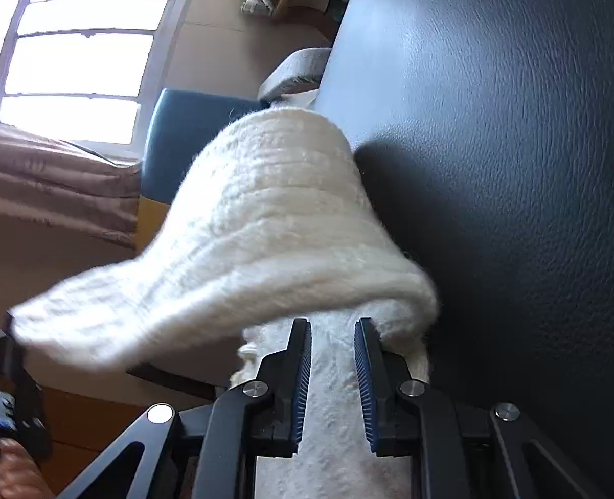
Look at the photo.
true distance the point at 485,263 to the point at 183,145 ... 39.1 inches
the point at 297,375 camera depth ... 3.4 inches
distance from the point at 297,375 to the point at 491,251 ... 2.6 inches
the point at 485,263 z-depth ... 3.2 inches
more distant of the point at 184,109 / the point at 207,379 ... The point at 207,379
